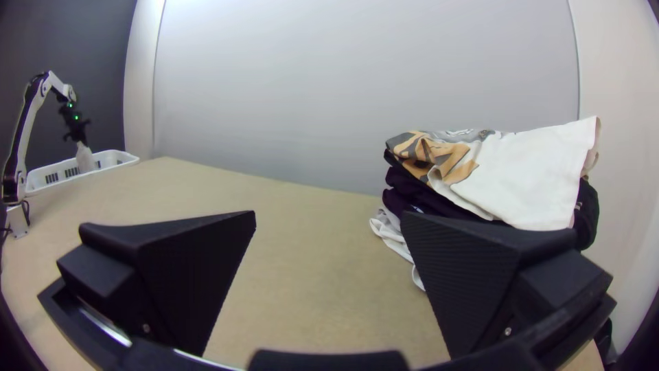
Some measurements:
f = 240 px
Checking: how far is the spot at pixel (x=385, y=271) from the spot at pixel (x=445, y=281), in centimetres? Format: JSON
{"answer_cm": 25.0}
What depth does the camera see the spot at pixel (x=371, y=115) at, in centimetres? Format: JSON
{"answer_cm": 66.0}
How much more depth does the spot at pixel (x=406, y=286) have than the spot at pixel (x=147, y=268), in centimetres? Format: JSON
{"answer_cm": 21.4}
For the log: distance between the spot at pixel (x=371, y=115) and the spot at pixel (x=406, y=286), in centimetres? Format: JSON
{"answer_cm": 49.4}
